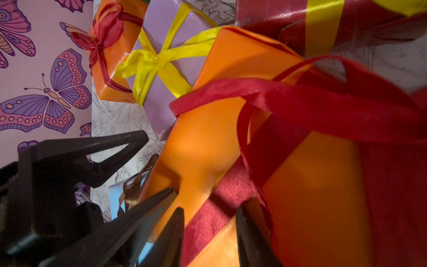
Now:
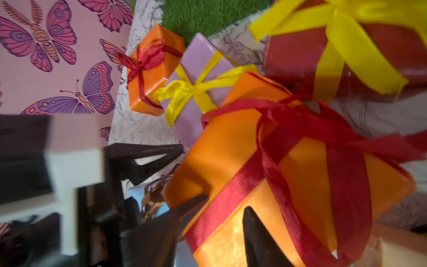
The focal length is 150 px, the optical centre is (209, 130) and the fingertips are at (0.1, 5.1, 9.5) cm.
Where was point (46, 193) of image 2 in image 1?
out of view
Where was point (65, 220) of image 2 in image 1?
out of view
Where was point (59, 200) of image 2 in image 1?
out of view
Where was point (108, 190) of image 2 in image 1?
[28, 205]
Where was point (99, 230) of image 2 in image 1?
[15, 262]
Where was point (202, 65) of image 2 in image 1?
[167, 26]
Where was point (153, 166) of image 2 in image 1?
[113, 161]
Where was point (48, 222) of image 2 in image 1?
out of view
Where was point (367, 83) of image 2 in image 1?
[386, 5]
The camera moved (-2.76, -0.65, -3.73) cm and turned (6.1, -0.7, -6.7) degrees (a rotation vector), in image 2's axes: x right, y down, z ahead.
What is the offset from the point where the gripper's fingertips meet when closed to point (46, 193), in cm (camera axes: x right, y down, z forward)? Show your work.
Match in image 1: out of view, so can't triangulate
Depth by eye ≈ 7.8 cm
Right of the camera ≈ -8.5 cm
Down from the camera ≈ 3.0 cm
From the fingertips = (right, down, depth) - fingertips = (-8.5, 3.0, 7.8) - (0.1, 5.1, 9.5) = (-8.6, -2.1, -1.7) cm
If I closed now, would that point be between the fingertips? no
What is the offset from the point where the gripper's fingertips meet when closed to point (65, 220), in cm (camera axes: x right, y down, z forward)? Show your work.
Match in image 1: out of view, so can't triangulate
Depth by eye ≈ 9.4 cm
Right of the camera ≈ -9.1 cm
Down from the camera ≈ 5.3 cm
From the fingertips = (right, down, depth) - fingertips = (-9.1, 5.3, 9.4) - (0.1, 5.1, 9.5) = (-9.2, 0.2, -0.1) cm
If I closed now, would that point be between the fingertips? no
